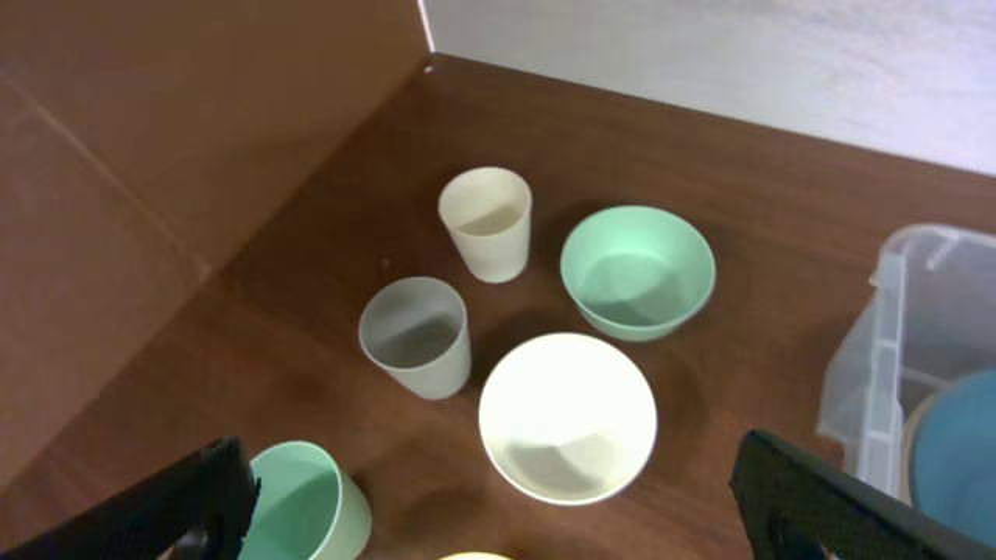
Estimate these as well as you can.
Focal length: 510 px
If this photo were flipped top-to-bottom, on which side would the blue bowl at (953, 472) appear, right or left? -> Right.
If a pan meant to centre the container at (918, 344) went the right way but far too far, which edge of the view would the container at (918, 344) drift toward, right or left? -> Left.
